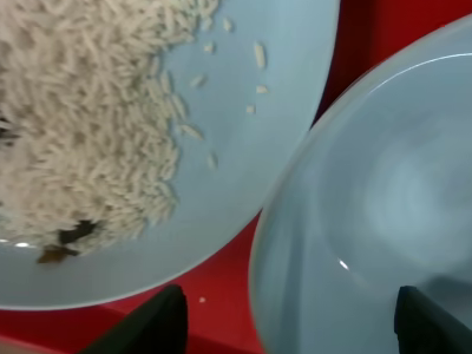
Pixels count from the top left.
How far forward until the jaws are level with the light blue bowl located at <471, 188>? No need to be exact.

That'd be 4 centimeters.

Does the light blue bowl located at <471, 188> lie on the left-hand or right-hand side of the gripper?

Right!

